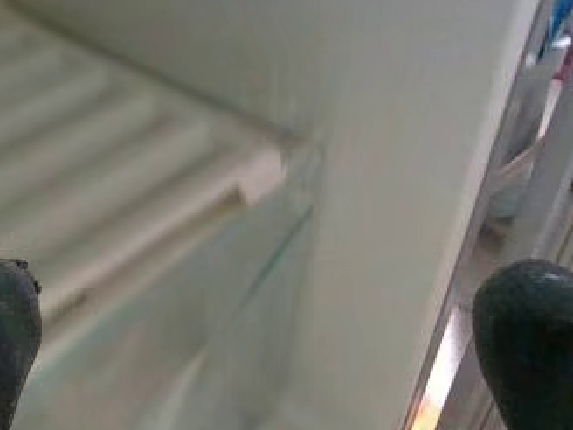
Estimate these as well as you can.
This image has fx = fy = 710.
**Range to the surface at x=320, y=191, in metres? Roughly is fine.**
About 0.40 metres.

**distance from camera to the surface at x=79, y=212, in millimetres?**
About 286 millimetres.

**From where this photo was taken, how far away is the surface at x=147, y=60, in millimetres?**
About 419 millimetres.

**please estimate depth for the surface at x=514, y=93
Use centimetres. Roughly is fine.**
About 32 centimetres.

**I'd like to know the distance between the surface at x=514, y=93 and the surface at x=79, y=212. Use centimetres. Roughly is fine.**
About 19 centimetres.

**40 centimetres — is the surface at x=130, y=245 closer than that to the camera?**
Yes.

